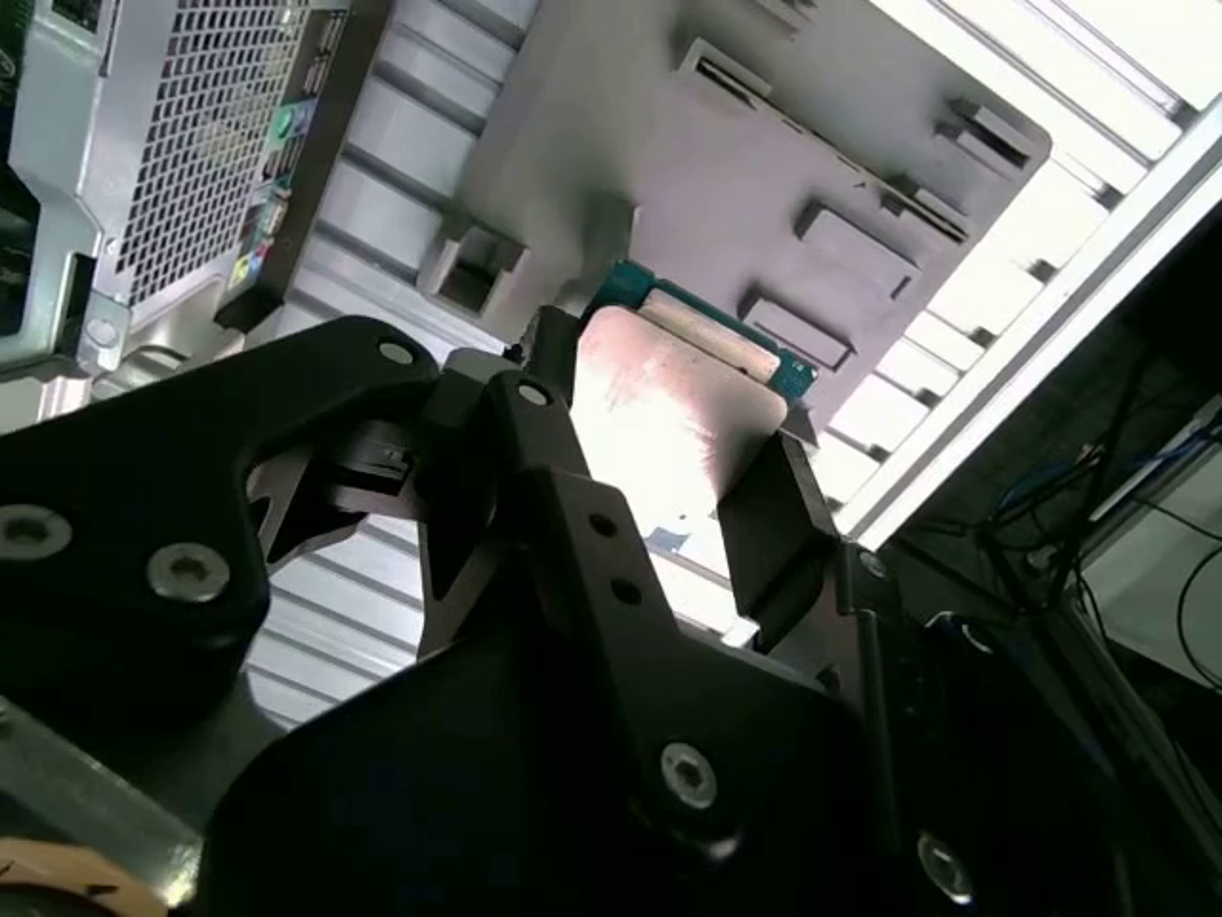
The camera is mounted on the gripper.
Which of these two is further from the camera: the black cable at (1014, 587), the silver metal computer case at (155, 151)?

black cable

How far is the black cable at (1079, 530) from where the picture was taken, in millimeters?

1139

